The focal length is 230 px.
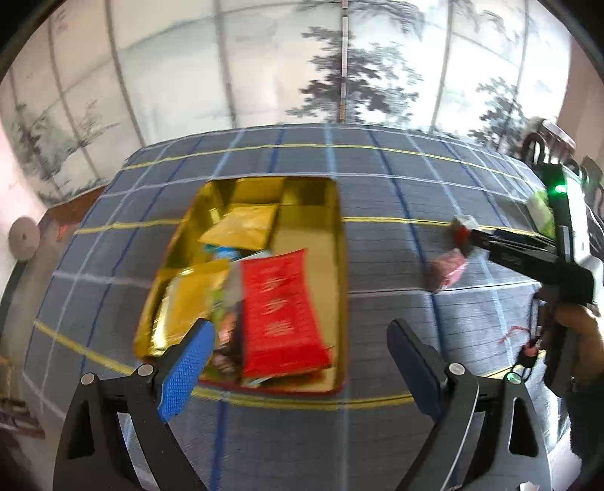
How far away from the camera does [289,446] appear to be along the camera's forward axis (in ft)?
0.476

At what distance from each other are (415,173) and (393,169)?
4.4 centimetres

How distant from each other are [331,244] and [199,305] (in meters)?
0.165

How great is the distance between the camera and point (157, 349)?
16.8cm

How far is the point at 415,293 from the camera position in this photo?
227 millimetres

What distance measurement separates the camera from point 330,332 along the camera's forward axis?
208mm

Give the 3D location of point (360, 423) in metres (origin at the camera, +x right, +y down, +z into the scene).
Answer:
(0.050, 0.139, 0.153)

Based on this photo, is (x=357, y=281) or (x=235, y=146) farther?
(x=235, y=146)

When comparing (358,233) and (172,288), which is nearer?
(172,288)

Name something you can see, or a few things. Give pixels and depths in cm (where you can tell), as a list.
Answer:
- red toffee tin (341, 302)
- pink packet (449, 270): 20.7 cm
- red packet (281, 313): 16.7 cm

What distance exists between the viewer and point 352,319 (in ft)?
0.706

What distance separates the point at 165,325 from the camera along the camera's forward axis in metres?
0.176

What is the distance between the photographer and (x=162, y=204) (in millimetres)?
341

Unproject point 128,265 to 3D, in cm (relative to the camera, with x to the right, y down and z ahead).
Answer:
(-24.4, 1.2, 26.3)

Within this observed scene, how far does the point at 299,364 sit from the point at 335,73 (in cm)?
99.9

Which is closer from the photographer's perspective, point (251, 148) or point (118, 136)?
point (251, 148)

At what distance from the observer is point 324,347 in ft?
0.493

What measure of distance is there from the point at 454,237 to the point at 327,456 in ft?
0.991
